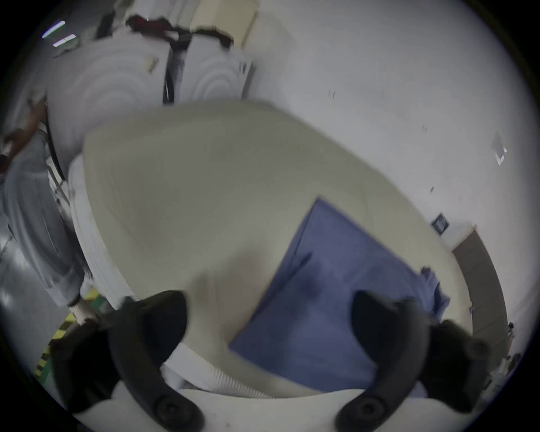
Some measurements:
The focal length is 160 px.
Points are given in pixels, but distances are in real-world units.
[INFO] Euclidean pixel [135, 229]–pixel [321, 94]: 121.5 centimeters.
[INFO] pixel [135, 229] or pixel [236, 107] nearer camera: Pixel [135, 229].
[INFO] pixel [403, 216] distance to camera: 57.5 centimeters.
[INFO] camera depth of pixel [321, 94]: 85.1 centimeters.
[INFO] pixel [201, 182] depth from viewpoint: 28.8 centimeters.
